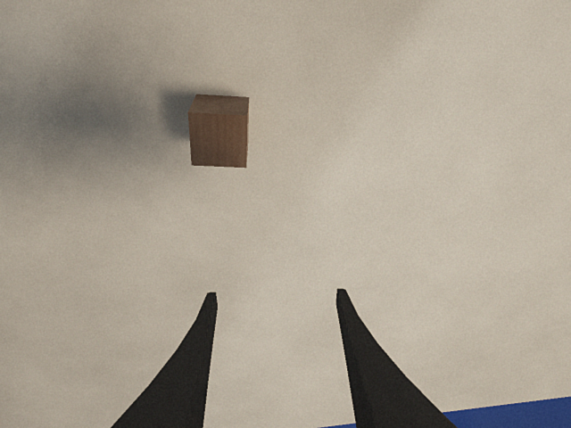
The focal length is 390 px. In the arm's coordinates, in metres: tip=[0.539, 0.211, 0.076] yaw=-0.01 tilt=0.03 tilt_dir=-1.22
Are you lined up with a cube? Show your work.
Cube: at (219, 130)
Where the gripper would land: (271, 167)
Error right in the picture ≈ -0.020 m
Error up in the picture ≈ 0.028 m
Picture right, in the arm's axes = (cos(yaw), sin(yaw)) = (cos(-0.01), sin(-0.01)) = (1.000, -0.010)
Picture up, in the arm's axes = (-sin(yaw), cos(yaw)) = (0.010, 1.000)
Move = error right × picture right + error up × picture up = -0.020 × (1.000, -0.010) + 0.028 × (0.010, 1.000) = (-0.020, 0.028) m
New position = tip + move = (0.539, 0.211) + (-0.020, 0.028) = (0.519, 0.239) m
Length of the move = √((-0.020)² + 0.028²) = 0.034 m
Lined up (within 0.02 m)? 0.034 ≥ 0.02, so no
